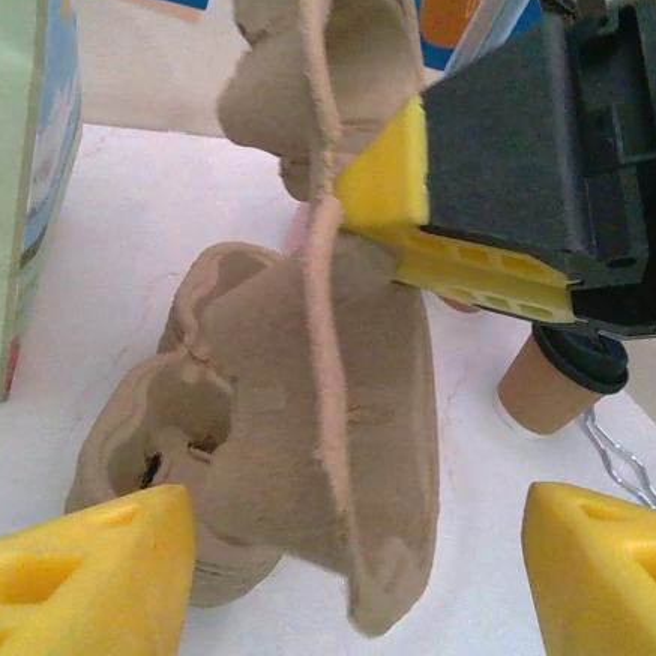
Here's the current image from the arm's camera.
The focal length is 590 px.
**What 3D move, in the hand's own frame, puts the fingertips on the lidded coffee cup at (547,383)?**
0.157 m to the right / 0.201 m down / 0.333 m forward

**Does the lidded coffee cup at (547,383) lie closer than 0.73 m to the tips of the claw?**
yes

